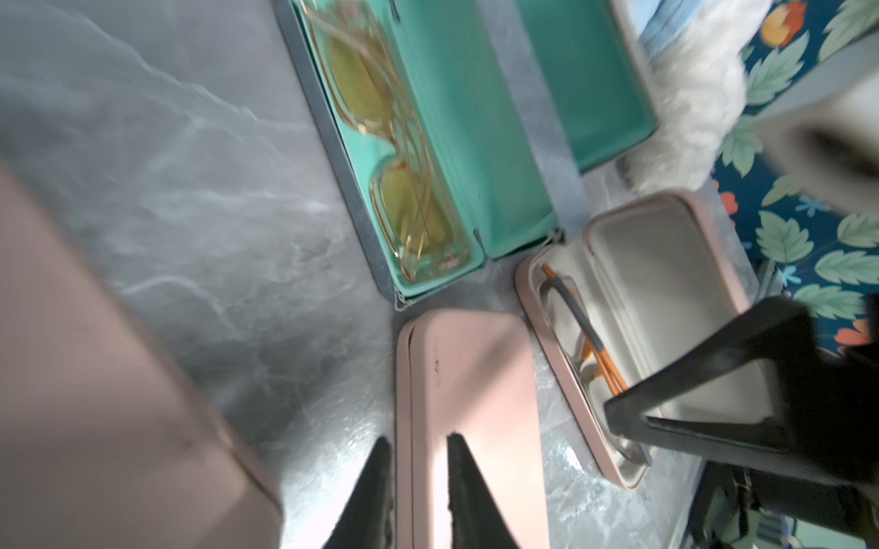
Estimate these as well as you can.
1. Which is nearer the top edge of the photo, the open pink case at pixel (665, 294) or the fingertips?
the open pink case at pixel (665, 294)
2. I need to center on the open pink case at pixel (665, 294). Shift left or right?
right
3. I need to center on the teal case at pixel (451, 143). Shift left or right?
right
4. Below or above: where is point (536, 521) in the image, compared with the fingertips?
below
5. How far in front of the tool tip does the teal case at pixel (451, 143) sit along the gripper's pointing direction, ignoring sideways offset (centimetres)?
11.7 centimetres
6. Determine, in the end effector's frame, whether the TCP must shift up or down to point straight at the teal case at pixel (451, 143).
up
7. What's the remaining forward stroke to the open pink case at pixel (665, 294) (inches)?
4.4 inches
